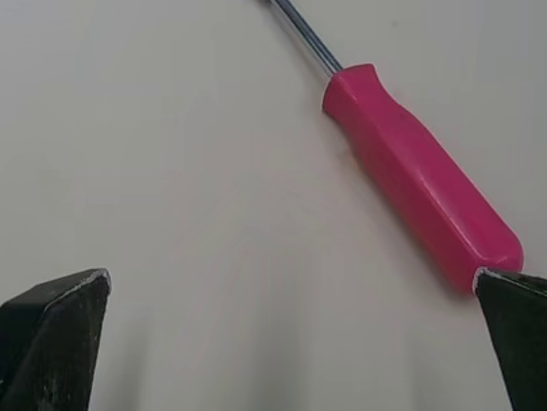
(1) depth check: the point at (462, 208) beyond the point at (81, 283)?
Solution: Yes.
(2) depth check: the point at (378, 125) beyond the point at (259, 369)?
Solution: Yes.
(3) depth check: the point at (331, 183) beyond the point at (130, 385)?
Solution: Yes.
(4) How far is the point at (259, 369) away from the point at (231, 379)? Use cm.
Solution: 0.8 centimetres.
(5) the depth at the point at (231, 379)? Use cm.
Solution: 13.6 centimetres.
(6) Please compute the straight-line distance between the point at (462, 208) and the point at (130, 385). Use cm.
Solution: 10.2 centimetres.
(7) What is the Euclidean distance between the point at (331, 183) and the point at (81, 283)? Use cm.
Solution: 10.5 centimetres.
